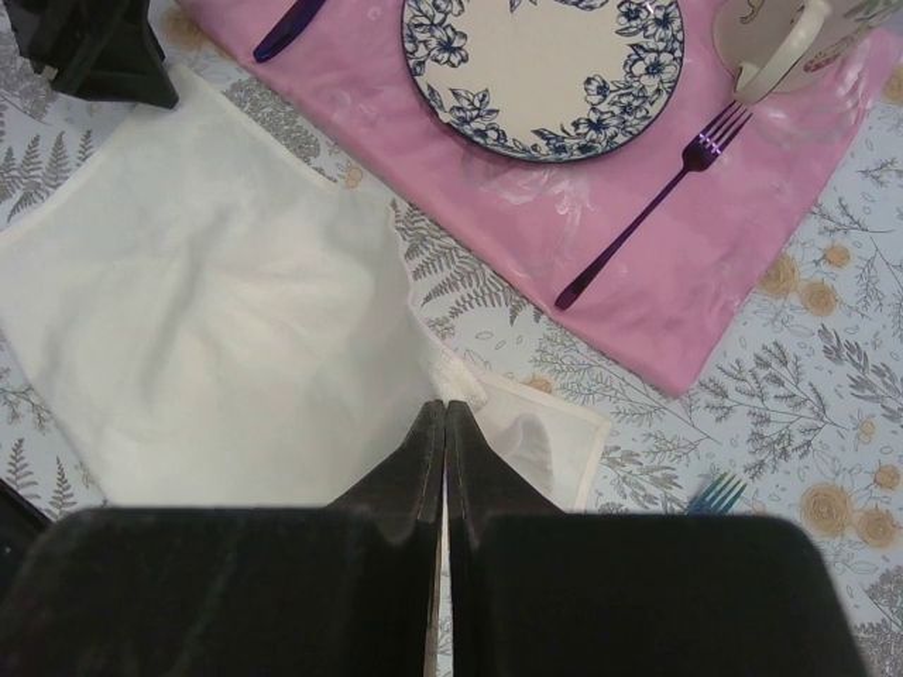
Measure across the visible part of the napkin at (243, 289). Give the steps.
Real size ≈ 27.6 cm
Edge pixels: (51, 409), (384, 203)
Size in pixels = √((384 - 51)² + (409 - 203)²) = 392 px
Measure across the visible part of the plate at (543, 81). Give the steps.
Real size ≈ 19.8 cm
Edge pixels: (415, 81), (676, 81)
Size in pixels = 676 - 415 = 261 px
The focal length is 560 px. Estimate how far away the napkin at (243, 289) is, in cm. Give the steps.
Depth = focal length × real size / size in pixels = 560 × 27.6 / 392 = 39.4 cm
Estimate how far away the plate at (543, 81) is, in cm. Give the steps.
Depth = focal length × real size / size in pixels = 560 × 19.8 / 261 = 42.5 cm
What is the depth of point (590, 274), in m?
0.41
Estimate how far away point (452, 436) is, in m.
0.11
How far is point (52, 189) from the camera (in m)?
0.40
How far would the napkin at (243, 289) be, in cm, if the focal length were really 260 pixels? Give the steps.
Depth = focal length × real size / size in pixels = 260 × 27.6 / 392 = 18.3 cm
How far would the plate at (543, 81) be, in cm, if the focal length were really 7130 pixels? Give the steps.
Depth = focal length × real size / size in pixels = 7130 × 19.8 / 261 = 540.9 cm
